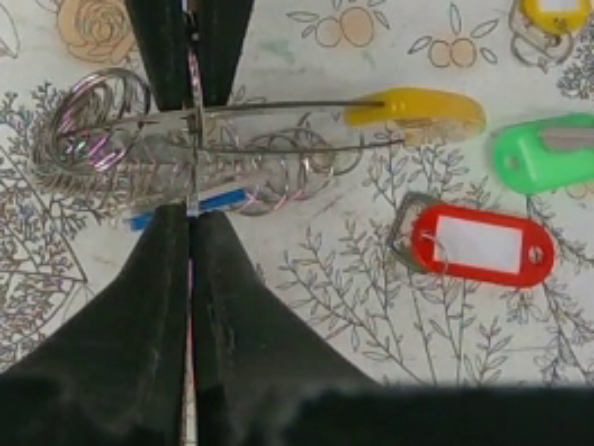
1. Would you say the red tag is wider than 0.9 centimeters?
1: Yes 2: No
1
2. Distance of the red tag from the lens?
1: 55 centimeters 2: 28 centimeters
2
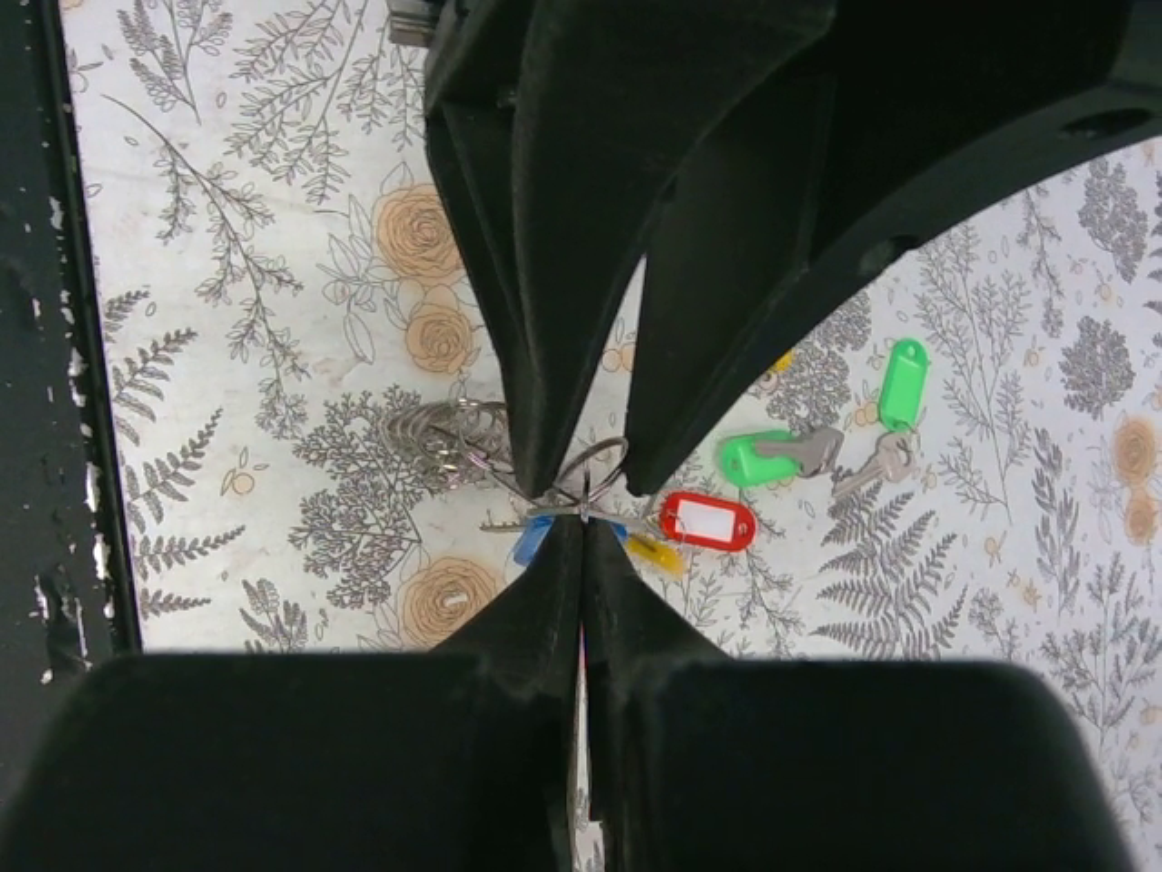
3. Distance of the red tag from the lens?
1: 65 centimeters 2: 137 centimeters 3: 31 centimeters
3
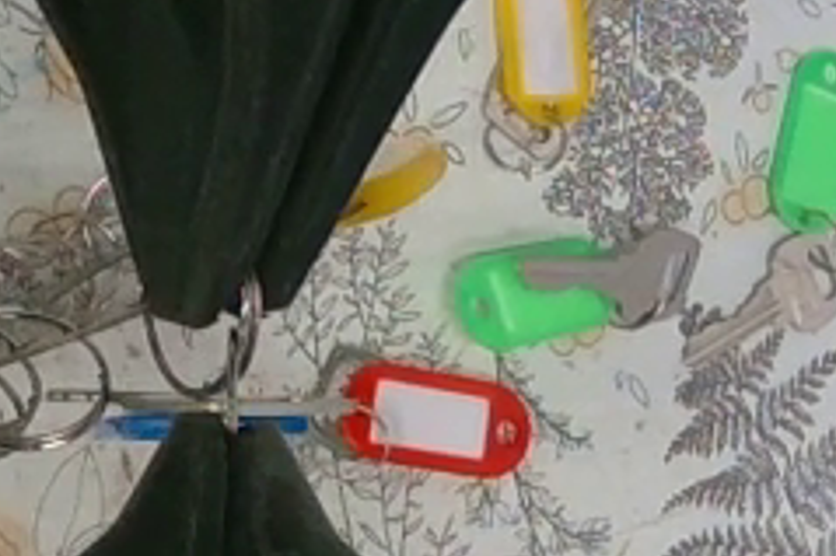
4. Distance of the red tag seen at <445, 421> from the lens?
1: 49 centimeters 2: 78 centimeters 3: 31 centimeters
3
